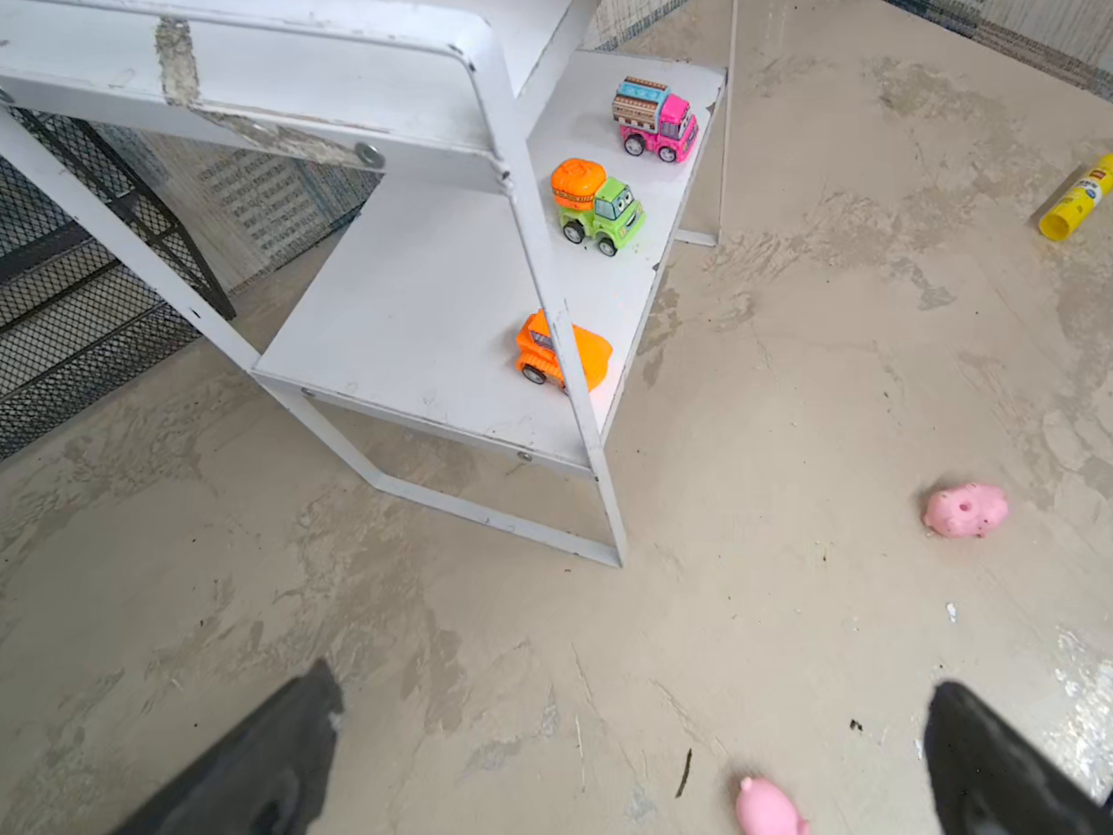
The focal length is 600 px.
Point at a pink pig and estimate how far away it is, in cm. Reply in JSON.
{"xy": [774, 828], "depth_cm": 32.3}
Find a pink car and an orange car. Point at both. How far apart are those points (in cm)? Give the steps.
Pink car: at (660, 127), depth ~ 36.1 cm
Orange car: at (535, 362), depth ~ 29.4 cm
Gap across the image ~ 14.7 cm
Depth gap = 36.1 - 29.4 = 6.7 cm
Distance = sqrt(gap across the image**2 + depth gap**2) = sqrt(14.7**2 + 6.7**2) = 16.2 cm
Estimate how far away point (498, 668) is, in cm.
39.7
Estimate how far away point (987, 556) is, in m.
0.404
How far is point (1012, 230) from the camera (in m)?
0.536
